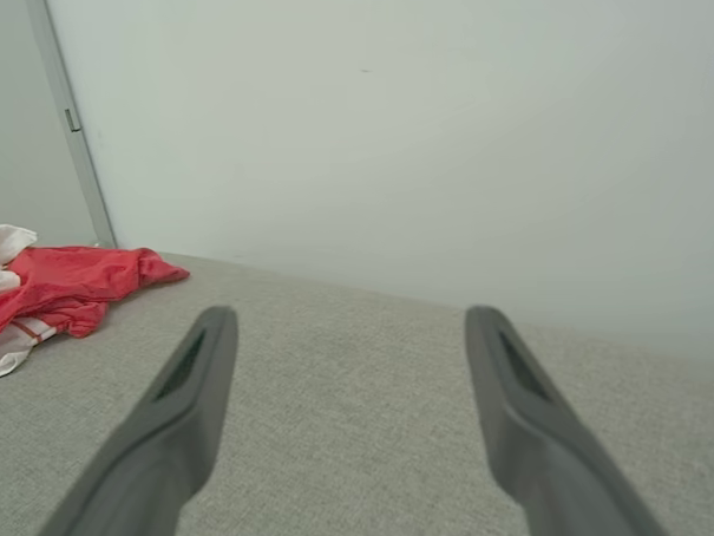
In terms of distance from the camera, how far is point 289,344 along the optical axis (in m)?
0.407

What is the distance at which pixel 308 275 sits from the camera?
79.6 centimetres

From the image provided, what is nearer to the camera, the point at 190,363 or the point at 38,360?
the point at 190,363

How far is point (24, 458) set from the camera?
30.9 cm

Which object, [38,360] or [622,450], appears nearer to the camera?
[622,450]

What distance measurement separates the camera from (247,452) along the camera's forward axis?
29.8 cm

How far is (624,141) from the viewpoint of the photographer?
20.42 inches

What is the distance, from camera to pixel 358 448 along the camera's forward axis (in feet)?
0.973

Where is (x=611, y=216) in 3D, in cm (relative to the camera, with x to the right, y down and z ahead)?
(24.0, -4.8, 54.8)

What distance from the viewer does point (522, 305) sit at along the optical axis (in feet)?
2.074

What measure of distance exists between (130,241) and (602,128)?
31.05 inches

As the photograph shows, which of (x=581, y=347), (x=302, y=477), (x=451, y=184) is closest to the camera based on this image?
(x=302, y=477)

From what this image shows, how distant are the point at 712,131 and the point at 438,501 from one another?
40.2 centimetres

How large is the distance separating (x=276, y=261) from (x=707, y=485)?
0.638m

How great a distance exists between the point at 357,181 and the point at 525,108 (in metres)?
0.219

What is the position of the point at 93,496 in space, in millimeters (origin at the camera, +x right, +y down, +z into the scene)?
(-32, 28, 68)

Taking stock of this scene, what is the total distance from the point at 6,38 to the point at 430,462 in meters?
0.882

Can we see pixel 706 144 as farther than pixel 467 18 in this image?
No

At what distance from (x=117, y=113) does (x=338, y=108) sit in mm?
419

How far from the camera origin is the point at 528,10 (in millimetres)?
525

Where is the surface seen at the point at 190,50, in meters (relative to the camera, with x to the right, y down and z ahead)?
(-0.220, -0.287, 0.764)

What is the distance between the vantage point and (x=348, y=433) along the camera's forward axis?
0.308 meters

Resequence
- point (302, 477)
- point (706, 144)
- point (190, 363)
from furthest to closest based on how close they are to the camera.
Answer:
point (706, 144) → point (302, 477) → point (190, 363)
